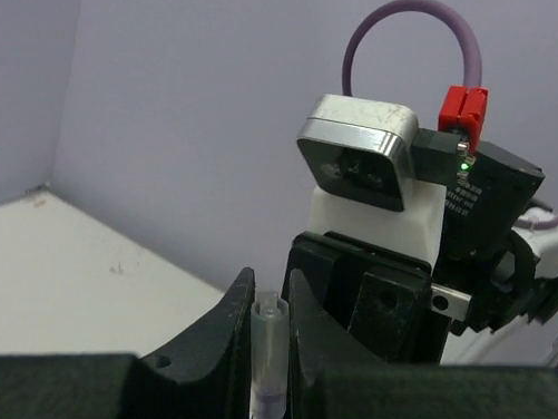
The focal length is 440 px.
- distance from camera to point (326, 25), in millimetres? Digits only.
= 693
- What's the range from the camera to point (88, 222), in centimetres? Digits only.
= 88.0
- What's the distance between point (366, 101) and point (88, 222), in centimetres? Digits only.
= 83.4
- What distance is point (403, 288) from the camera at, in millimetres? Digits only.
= 152
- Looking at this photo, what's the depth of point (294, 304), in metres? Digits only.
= 0.108
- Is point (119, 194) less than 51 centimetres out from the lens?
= no
